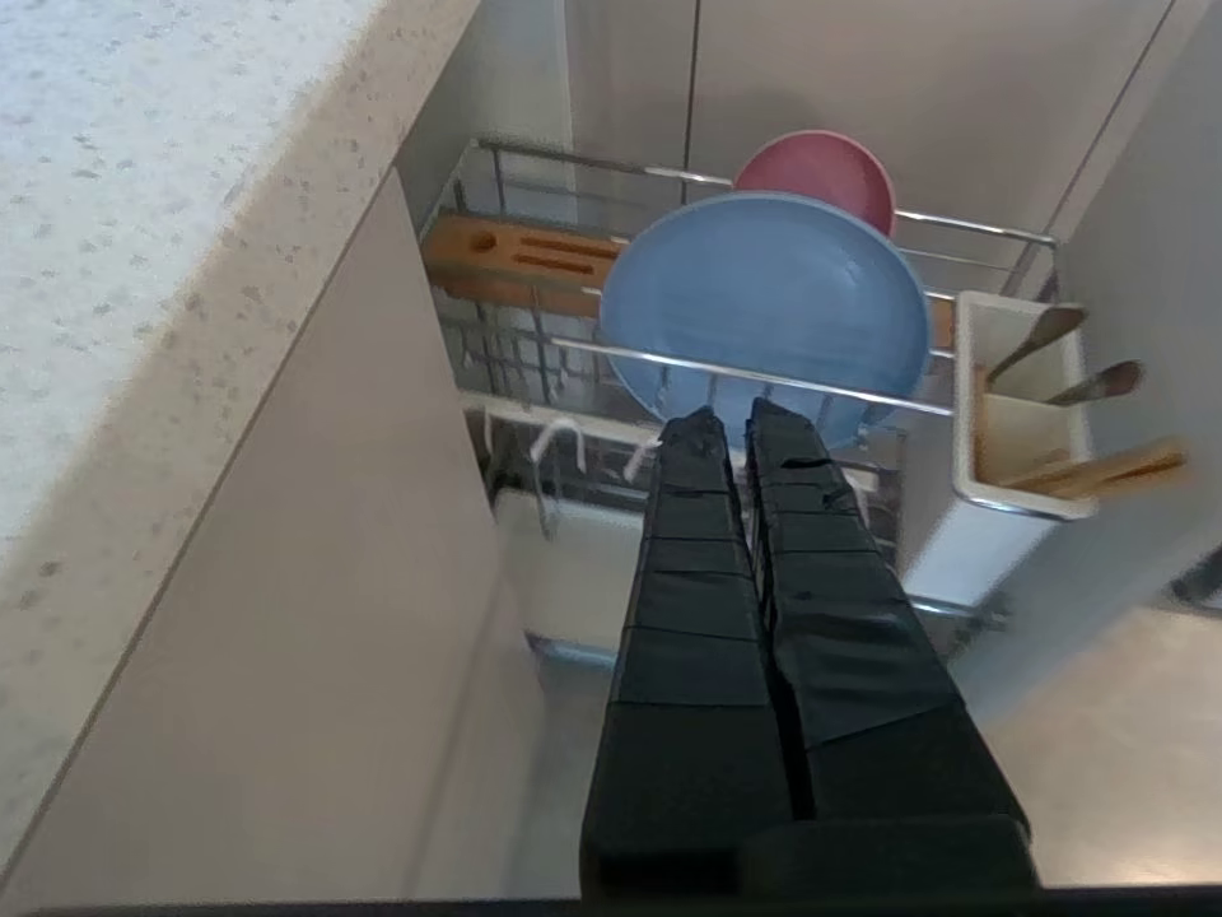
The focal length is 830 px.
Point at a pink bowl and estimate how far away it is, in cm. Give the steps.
Position in the image: (811, 163)
Opposite edges: (758, 151), (893, 193)
Size in the image = sqrt((893 - 758)**2 + (193 - 151)**2) = 141 px
Physical size ~ 9.4 cm
Distance from the camera = focal length * physical size / size in the image = 830 * 9.4 / 141 = 55.3 cm
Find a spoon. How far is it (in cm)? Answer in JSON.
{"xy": [1060, 320], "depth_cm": 52.2}
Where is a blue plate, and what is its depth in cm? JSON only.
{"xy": [760, 284], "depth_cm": 48.1}
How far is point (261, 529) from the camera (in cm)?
25.4
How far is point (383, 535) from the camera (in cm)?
36.2
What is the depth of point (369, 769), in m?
0.399
